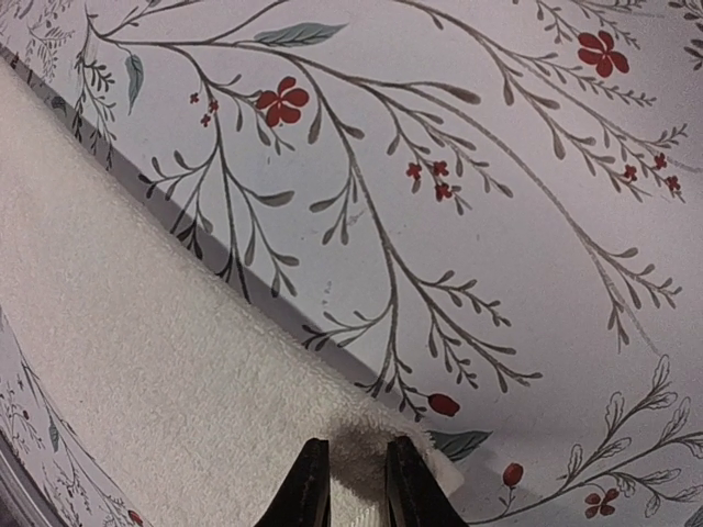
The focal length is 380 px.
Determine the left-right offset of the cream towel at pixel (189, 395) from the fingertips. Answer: 5.9cm to the left
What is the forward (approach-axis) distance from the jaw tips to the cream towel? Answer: 2.4cm
